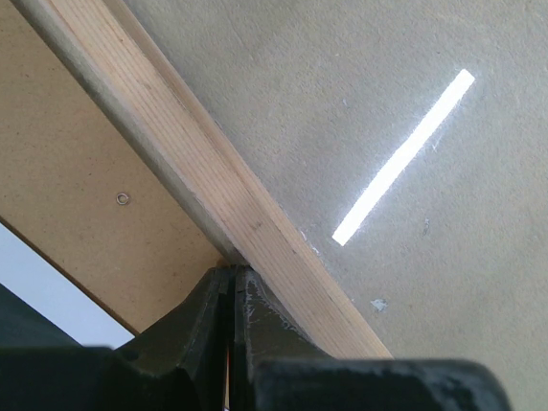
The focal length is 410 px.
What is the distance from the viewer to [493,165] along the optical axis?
16.6 cm

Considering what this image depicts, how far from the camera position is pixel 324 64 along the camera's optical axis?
0.482ft

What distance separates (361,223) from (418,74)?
5.9cm

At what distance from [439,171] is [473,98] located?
0.100ft

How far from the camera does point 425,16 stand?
15.1 cm

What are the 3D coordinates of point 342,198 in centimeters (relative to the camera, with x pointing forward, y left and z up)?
(15.7, -2.6, 0.3)

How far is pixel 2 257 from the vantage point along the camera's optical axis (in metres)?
0.135

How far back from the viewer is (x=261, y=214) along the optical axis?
138 mm

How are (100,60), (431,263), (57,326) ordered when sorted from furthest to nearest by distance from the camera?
1. (431,263)
2. (57,326)
3. (100,60)

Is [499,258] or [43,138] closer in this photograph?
[43,138]

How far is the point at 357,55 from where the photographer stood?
149mm

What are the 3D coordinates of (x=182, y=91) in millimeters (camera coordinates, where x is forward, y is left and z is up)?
(137, 31, 38)

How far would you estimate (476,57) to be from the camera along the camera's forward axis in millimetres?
157

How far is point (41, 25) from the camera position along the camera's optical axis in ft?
0.412

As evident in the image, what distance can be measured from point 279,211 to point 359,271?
4.2 centimetres

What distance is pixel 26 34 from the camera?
125 mm

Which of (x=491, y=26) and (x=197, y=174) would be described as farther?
(x=491, y=26)

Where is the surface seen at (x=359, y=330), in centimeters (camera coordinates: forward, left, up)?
(16.0, -3.3, -4.8)

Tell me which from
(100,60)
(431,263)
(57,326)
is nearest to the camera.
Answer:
(100,60)

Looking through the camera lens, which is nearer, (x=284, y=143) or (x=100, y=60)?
(x=100, y=60)

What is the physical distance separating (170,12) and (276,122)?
0.051 m

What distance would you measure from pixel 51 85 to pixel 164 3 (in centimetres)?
4.6

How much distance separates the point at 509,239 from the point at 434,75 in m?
0.075
